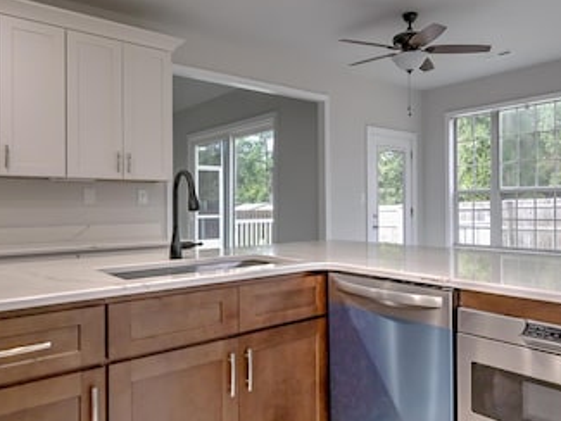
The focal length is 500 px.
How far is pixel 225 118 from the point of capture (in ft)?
22.6

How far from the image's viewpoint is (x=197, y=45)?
4.46 m

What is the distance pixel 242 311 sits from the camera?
1775 mm

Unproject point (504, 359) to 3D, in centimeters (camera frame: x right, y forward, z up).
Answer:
(67, 139, -44)

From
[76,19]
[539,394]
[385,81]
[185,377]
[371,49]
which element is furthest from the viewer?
[385,81]

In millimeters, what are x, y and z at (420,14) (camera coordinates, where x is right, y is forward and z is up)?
(1108, 3952, 1520)

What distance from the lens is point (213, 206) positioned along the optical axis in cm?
746

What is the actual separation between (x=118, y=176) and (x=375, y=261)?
228 cm

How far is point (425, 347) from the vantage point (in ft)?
5.29

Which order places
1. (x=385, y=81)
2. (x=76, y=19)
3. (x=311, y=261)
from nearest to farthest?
(x=311, y=261) < (x=76, y=19) < (x=385, y=81)

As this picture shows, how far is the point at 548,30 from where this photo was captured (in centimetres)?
420

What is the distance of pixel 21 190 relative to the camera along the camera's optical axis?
3.63 m

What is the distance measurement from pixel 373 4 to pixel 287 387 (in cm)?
298

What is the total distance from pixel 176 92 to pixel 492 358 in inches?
234

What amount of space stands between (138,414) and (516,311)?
1.17m

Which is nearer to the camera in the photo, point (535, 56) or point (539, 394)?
point (539, 394)

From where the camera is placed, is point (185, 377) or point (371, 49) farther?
point (371, 49)

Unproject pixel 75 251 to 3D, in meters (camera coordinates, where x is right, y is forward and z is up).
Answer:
(-1.32, 3.45, -0.28)

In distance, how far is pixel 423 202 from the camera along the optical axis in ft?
20.5

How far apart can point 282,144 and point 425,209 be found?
1.97 metres

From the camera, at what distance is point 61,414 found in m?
1.42

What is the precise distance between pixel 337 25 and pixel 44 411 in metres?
3.66

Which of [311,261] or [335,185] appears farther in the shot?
[335,185]
